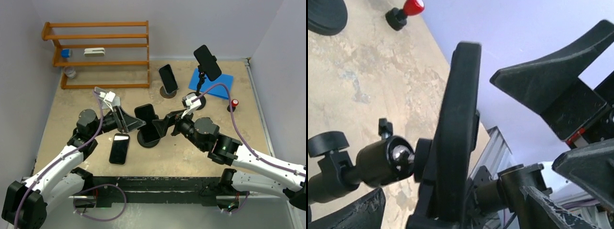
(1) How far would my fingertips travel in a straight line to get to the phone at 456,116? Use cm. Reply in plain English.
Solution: 6.1 centimetres in a straight line.
